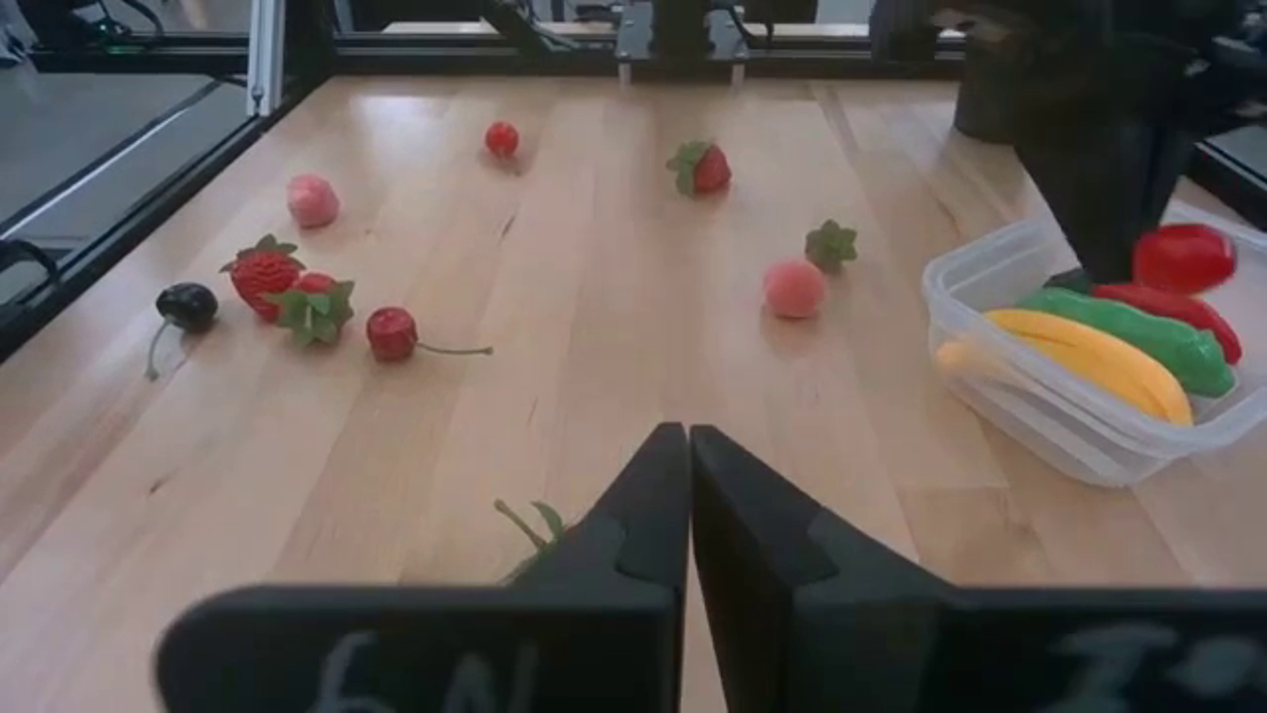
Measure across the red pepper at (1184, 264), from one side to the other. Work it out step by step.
Real span ≈ 2.3 cm
Edges: (1184, 224), (1184, 294)
Apparent span = 294 - 224 = 70 px
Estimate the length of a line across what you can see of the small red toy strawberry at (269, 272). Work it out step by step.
Real span ≈ 3.8 cm
Edges: (243, 299), (295, 247)
Apparent span = sqrt((295 - 243)^2 + (299 - 247)^2) = 74 px
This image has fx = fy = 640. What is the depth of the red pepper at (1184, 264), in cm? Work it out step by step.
Depth = focal length * real span / apparent span = 640 * 2.3 / 70 = 21.0 cm
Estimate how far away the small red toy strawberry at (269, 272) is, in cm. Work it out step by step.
Depth = focal length * real span / apparent span = 640 * 3.8 / 74 = 32.9 cm
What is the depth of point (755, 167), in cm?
47.8
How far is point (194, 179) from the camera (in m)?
0.47
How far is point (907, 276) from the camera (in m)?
0.37
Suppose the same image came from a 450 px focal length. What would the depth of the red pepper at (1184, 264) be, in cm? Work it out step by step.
Depth = focal length * real span / apparent span = 450 * 2.3 / 70 = 14.8 cm
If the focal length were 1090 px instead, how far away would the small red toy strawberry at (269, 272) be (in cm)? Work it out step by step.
Depth = focal length * real span / apparent span = 1090 * 3.8 / 74 = 56.0 cm
